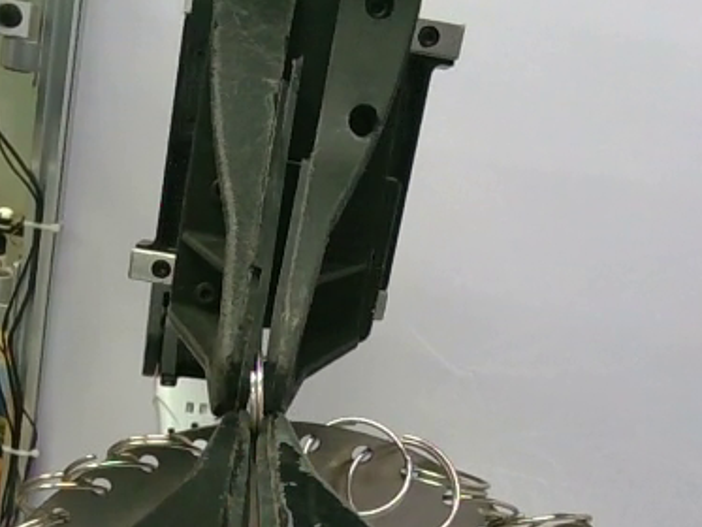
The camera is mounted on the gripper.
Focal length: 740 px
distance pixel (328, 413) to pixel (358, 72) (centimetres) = 63.8
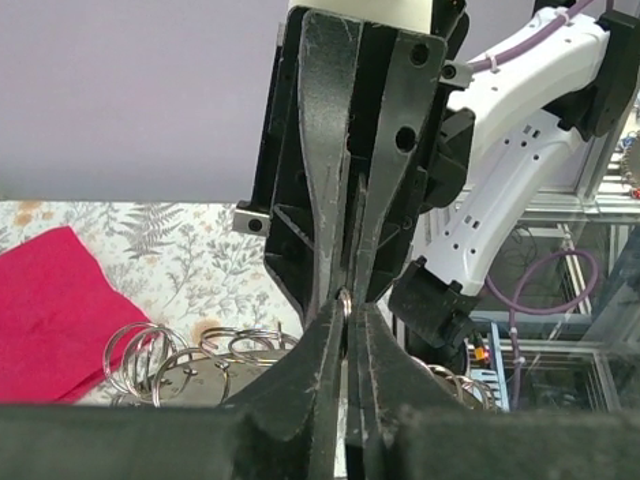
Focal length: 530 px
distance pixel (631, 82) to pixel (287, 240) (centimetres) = 40.5
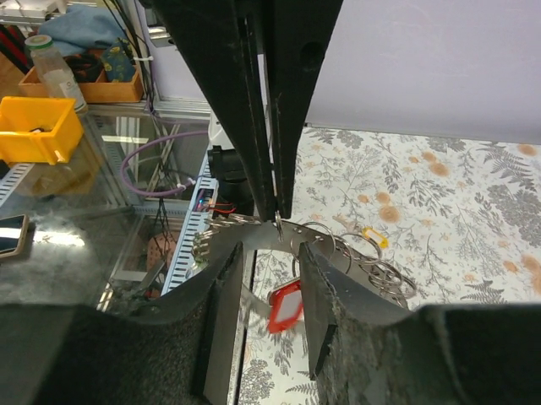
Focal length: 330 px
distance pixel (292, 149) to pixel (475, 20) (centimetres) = 72.1
